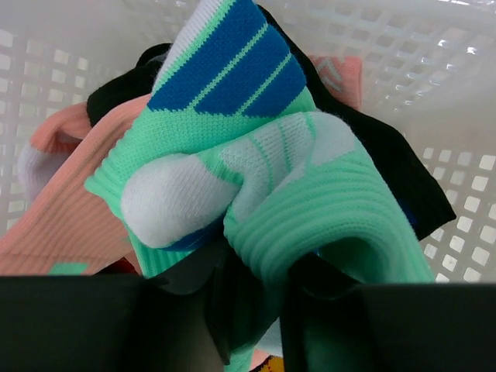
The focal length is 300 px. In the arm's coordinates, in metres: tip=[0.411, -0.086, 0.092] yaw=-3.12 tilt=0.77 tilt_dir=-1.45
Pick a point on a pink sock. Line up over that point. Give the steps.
Pink sock: pixel (339, 74)
Going straight down, the gripper lands at: (253, 225)
Offset right in the picture ≈ 0.042 m
Offset up in the picture ≈ 0.074 m
Picture right, in the arm's axes = (cos(yaw), sin(yaw)) = (cos(-3.12), sin(-3.12)) = (-1.000, -0.022)
Picture up, in the arm's axes = (-sin(yaw), cos(yaw)) = (0.022, -1.000)
Move = offset right × picture right + offset up × picture up = 0.042 × (-1.000, -0.022) + 0.074 × (0.022, -1.000) = (-0.040, -0.075) m
Target = tip + move = (0.411, -0.086) + (-0.040, -0.075) = (0.371, -0.161) m
Distance to move = √((-0.040)² + (-0.075)²) = 0.085 m
Lined up before the move (within 0.02 m)? 0.085 ≥ 0.02, so no
